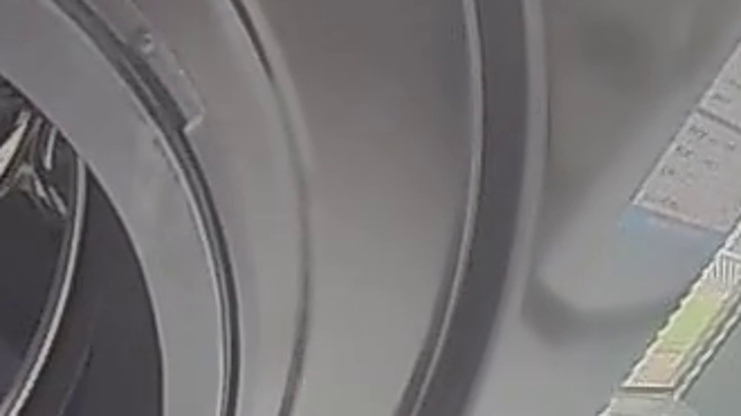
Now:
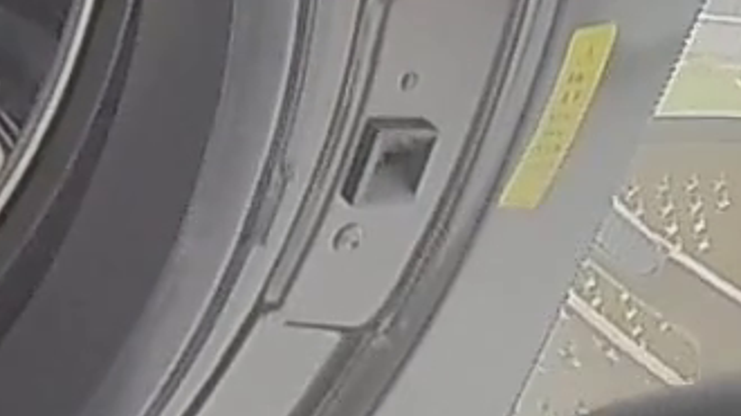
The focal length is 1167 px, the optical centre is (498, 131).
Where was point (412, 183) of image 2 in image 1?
out of view
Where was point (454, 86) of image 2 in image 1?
out of view
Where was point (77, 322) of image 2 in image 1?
out of view
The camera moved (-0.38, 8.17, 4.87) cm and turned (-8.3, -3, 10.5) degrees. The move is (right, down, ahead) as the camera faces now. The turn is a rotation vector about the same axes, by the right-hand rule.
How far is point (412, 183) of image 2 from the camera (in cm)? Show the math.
In image 1: out of view, so can't triangulate
Estimated depth ≈ 28.7 cm
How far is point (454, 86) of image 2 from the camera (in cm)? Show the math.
In image 1: out of view, so can't triangulate
Estimated depth ≈ 28.0 cm
